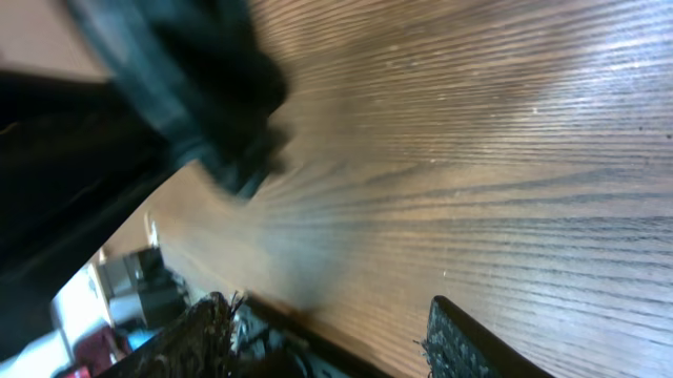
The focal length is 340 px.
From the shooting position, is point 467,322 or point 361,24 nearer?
point 467,322

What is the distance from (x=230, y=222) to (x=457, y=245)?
34.2 cm

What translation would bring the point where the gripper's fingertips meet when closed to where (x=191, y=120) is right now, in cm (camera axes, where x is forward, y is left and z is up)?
(3.2, 5.2, 6.0)

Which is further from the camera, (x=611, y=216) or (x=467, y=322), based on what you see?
(x=611, y=216)

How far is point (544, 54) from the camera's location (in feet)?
0.56

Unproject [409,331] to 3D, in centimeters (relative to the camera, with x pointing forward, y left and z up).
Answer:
(28.6, -6.4, -12.1)

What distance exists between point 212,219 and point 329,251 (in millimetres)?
263

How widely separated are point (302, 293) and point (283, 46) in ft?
0.87

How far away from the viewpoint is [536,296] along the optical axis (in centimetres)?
20.4

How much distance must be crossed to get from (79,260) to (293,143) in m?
0.24

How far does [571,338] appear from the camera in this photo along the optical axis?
19.5 cm

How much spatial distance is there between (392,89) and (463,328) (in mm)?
194

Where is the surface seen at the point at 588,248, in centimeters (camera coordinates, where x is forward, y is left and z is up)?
(17.8, -13.4, -3.2)

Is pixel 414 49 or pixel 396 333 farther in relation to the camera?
pixel 396 333

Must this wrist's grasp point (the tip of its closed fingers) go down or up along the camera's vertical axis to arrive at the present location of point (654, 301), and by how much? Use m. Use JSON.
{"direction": "down", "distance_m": 0.021}

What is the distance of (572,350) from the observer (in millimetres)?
197

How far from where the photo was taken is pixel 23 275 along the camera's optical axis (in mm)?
97

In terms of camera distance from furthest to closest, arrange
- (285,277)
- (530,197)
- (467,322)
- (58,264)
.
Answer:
(285,277)
(530,197)
(58,264)
(467,322)

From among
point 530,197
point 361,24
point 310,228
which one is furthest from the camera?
point 310,228

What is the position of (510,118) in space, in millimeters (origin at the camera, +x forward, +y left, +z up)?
(189, -99, 39)

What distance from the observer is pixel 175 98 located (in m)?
0.12

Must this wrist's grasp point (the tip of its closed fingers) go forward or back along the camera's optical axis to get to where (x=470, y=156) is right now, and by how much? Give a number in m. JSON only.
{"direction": "forward", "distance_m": 0.117}

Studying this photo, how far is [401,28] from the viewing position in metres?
0.22

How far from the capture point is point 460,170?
0.22 meters

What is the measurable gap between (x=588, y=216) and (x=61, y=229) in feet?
0.74

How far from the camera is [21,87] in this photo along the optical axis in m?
0.10

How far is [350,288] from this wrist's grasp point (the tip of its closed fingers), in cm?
24.2
